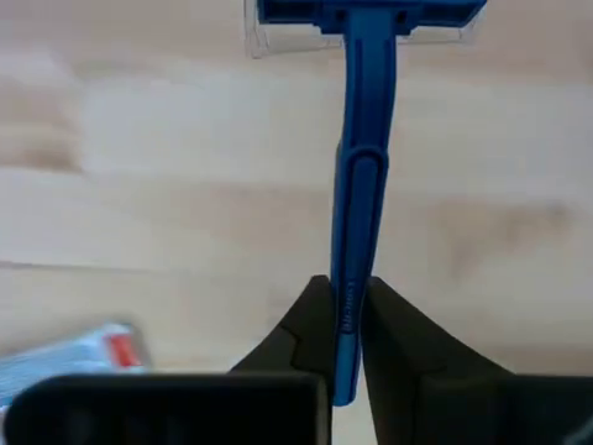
The thin blue razor seen at (358, 148) is at a depth of 8.2cm.
The estimated depth of point (273, 189) from the camera is 16.2cm.
Straight-line distance, point (489, 92) to point (172, 109): 11.8cm.
Measured from the camera, point (121, 21) is 14.7cm away.
